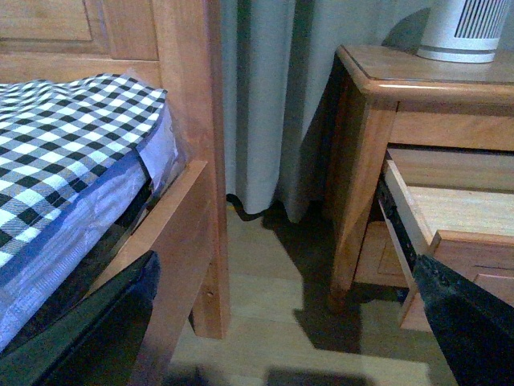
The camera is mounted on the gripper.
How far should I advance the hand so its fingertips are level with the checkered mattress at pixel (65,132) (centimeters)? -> The checkered mattress at pixel (65,132) is 17.1 centimeters ahead.
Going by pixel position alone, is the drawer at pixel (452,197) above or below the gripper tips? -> In the shot, the drawer at pixel (452,197) is above the gripper tips.
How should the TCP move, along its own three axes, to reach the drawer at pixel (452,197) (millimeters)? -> The hand-frame displacement from the fingertips to the drawer at pixel (452,197) is 252 millimeters to the right, 141 millimeters down and 288 millimeters forward.
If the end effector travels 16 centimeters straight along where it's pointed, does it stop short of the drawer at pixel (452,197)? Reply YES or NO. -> YES
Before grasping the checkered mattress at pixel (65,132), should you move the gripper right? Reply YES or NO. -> NO
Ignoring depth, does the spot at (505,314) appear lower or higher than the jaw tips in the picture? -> In the picture, the spot at (505,314) appears lower than the jaw tips.
